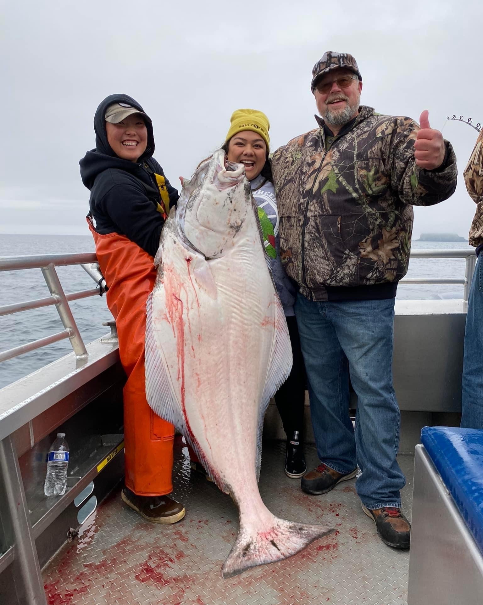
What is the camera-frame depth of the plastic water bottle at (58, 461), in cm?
214.8
